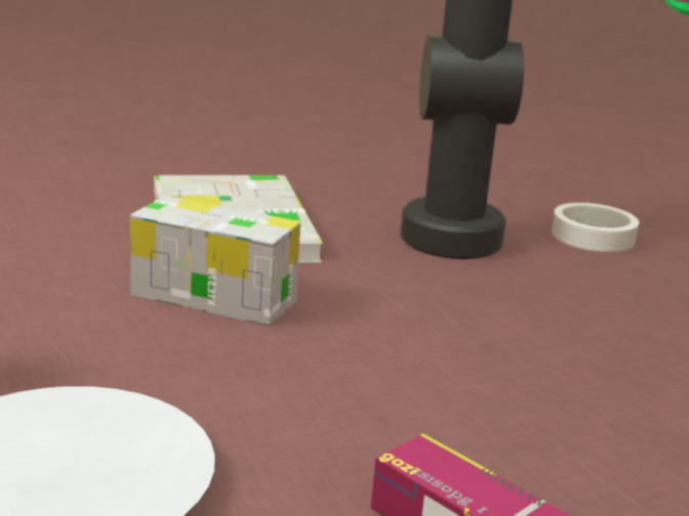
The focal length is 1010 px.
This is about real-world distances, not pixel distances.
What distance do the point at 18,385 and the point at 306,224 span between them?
385 mm

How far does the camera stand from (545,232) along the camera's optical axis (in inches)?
44.70

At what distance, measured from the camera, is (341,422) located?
72.3cm

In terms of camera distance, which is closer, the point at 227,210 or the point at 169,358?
the point at 169,358

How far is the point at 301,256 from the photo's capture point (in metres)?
1.00

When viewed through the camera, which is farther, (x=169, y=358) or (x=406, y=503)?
(x=169, y=358)

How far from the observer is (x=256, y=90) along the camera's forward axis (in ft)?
5.61

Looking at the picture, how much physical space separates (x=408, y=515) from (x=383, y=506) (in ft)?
0.07

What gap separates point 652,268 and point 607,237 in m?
0.06

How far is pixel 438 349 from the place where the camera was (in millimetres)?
842

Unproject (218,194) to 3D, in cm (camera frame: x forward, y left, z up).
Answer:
(111.7, 13.9, 7.1)

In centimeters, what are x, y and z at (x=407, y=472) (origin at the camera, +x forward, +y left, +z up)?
(60.0, -3.8, -12.8)

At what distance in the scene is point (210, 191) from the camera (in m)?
1.12

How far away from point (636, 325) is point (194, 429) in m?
0.44

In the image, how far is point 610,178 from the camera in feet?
4.46

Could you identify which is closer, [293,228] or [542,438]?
[542,438]

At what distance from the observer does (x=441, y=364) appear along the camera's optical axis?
81.7 centimetres
